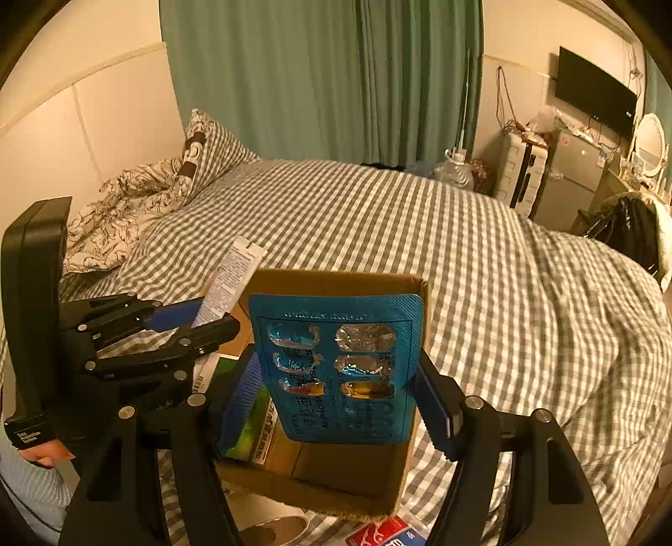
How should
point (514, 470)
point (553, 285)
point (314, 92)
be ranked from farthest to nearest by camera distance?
point (314, 92) → point (553, 285) → point (514, 470)

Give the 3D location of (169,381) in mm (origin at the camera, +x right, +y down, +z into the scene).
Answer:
(-81, 49, 102)

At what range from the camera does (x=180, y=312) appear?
16.3 cm

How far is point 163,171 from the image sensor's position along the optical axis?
1.767 feet

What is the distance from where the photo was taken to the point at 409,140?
1.858 metres

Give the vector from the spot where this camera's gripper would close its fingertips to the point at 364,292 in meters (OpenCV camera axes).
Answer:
(0.025, -0.027, 0.105)

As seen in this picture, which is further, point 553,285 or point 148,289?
point 148,289

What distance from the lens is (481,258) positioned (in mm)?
363

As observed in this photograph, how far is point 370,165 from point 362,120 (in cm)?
42.0

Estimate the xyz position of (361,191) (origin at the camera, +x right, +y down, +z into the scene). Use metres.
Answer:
(0.053, -0.183, 0.502)

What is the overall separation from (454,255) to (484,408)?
0.340 meters

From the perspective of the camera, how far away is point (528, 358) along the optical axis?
0.827 ft

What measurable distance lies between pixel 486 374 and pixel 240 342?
0.982ft

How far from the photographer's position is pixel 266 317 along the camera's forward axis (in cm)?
10.1

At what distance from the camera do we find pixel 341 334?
0.097 m

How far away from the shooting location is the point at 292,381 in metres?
0.107

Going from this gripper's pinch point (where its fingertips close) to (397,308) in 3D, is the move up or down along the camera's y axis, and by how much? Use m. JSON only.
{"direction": "up", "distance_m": 0.027}

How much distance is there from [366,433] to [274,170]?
66.3cm

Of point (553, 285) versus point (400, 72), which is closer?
point (553, 285)

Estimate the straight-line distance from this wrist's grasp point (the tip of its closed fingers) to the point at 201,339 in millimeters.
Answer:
84

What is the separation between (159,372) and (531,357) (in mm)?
375

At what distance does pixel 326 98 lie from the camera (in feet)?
4.304

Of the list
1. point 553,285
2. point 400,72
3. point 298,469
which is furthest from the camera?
point 400,72

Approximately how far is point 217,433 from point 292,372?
0.151ft

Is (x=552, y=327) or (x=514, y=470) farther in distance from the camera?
(x=552, y=327)

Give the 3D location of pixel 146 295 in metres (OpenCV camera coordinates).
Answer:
(-0.318, 0.023, 0.351)

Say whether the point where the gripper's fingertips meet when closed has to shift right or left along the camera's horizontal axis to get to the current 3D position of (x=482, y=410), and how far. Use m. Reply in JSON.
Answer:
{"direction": "right", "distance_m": 0.049}
